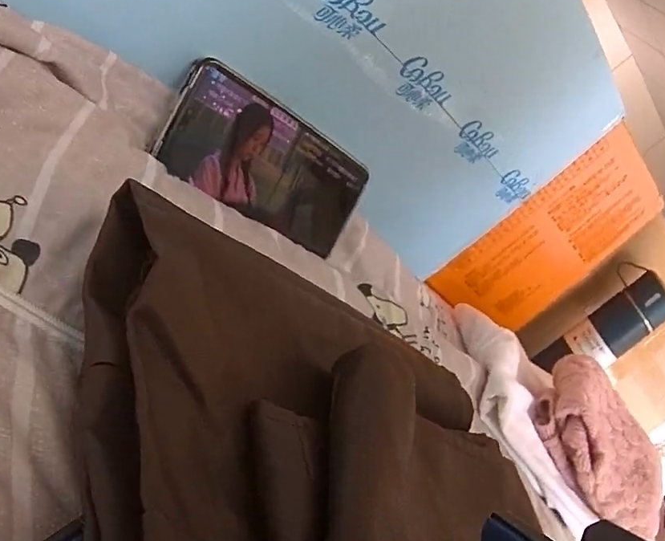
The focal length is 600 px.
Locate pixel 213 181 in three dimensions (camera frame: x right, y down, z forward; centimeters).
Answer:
(-6.7, -5.2, 33.7)

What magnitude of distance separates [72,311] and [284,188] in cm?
20.7

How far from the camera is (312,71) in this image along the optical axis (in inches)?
13.78

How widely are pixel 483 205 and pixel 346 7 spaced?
255 millimetres

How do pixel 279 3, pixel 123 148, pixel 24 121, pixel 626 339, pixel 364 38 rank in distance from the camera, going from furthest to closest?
pixel 626 339 → pixel 364 38 → pixel 279 3 → pixel 123 148 → pixel 24 121

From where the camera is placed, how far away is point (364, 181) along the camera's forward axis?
425mm

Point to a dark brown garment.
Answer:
(267, 416)

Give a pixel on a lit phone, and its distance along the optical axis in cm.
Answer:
(261, 156), 35.4 cm

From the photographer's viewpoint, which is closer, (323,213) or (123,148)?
(123,148)

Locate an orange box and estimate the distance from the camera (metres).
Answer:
(556, 241), 0.657 metres

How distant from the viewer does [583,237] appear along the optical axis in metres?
0.661

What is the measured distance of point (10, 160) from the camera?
0.214 m

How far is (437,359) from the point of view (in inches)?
15.65

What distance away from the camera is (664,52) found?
3969mm

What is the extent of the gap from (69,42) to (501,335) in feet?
1.409

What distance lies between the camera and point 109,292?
179mm

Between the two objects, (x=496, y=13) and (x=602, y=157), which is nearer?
(x=496, y=13)

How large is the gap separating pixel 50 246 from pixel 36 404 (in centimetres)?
7.2

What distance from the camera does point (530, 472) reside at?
0.446 metres

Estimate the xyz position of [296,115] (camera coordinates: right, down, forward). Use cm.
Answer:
(-2.1, -9.6, 36.3)
